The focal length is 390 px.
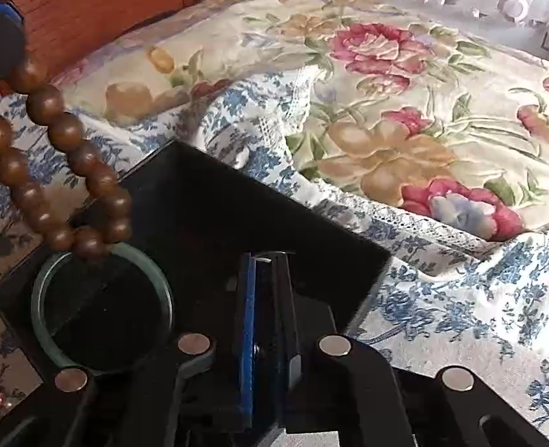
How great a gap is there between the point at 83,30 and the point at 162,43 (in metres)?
0.26

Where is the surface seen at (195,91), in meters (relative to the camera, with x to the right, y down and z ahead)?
(-0.168, -0.276, 0.790)

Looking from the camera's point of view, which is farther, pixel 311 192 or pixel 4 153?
pixel 311 192

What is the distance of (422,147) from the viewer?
0.68 metres

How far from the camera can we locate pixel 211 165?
0.613ft

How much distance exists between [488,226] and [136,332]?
21.12 inches

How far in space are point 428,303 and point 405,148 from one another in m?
0.53

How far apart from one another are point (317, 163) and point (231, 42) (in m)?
0.46

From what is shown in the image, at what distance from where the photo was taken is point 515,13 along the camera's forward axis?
1.37 m

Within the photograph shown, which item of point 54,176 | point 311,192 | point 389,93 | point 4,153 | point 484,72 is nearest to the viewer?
point 4,153

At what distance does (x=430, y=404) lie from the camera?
0.07m

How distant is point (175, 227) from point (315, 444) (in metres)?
0.14

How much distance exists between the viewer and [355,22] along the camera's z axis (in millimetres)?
1014

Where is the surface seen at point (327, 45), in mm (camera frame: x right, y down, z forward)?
(139, -455, 934)

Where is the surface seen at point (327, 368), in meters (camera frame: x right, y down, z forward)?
(0.011, 0.031, 0.080)

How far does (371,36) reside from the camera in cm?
96.4

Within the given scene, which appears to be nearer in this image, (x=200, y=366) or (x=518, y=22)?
(x=200, y=366)

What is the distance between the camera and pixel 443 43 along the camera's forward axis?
93.4 cm

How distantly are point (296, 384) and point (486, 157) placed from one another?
724 mm

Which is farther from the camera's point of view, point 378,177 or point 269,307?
point 378,177

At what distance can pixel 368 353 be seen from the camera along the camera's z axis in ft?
0.27

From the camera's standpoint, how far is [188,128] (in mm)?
657

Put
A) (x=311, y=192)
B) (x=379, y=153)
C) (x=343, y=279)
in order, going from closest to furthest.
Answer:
(x=343, y=279) → (x=311, y=192) → (x=379, y=153)
